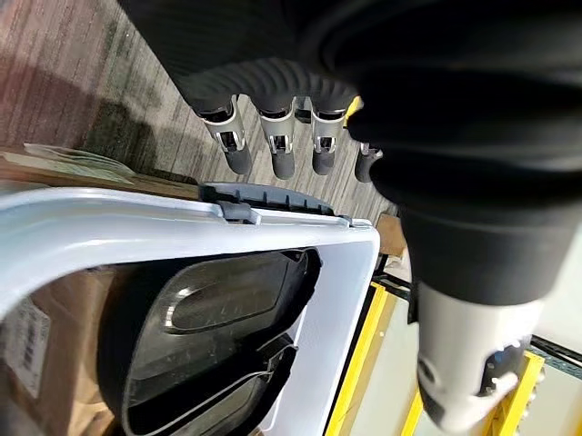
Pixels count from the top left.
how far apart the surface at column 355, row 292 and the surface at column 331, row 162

About 0.259 m

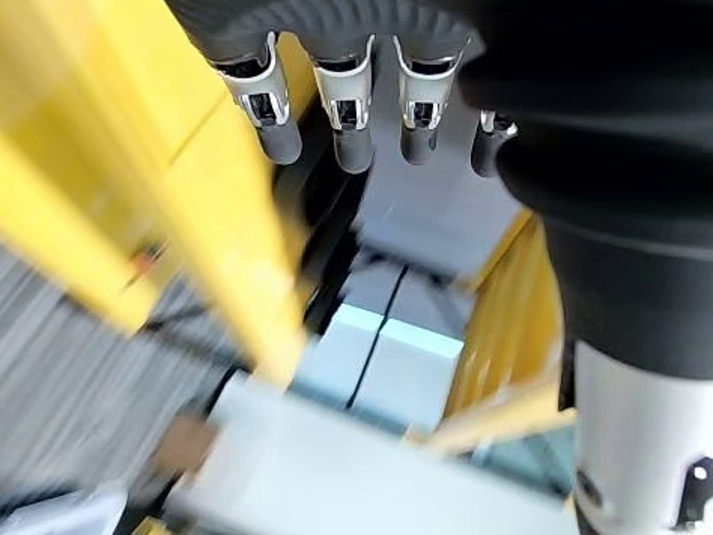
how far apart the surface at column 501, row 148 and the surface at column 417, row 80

About 0.083 m

